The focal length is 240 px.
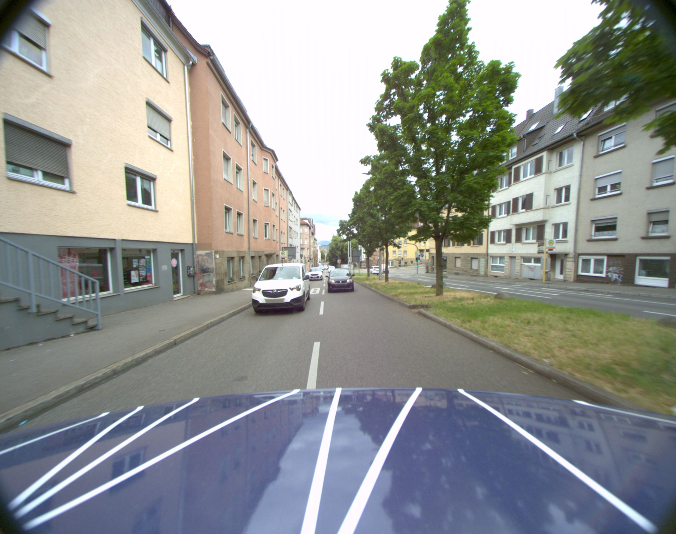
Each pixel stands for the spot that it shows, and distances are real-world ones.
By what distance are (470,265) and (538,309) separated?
27.3m

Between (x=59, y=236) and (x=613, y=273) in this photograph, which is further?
(x=613, y=273)

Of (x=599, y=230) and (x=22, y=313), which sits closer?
(x=22, y=313)

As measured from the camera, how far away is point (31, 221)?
18.2ft

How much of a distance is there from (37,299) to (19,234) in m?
2.10

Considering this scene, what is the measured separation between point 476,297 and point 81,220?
45.7 ft

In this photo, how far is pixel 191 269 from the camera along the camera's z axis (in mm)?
11352

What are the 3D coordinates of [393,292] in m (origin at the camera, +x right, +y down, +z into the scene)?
(2.94, 1.26, 12.93)

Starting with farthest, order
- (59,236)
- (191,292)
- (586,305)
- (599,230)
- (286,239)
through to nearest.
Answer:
(286,239) > (599,230) > (191,292) > (586,305) > (59,236)

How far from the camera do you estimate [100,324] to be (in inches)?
270

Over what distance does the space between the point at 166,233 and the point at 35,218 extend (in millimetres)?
4234

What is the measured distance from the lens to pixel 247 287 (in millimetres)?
16827

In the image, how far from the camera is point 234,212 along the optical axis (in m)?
14.7

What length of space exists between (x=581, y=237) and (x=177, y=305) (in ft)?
87.2

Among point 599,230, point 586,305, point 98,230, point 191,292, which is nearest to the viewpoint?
point 98,230

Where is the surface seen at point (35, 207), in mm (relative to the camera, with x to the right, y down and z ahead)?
(-7202, -1461, 5617)

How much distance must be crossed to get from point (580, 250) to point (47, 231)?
28.2 metres

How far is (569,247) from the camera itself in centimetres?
1883

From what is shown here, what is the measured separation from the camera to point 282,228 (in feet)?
101

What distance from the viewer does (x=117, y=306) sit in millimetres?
7706

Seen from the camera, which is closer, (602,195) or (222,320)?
(222,320)

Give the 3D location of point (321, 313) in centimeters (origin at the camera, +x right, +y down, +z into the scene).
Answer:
(-65, 160, 876)

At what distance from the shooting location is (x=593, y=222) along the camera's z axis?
17207 millimetres
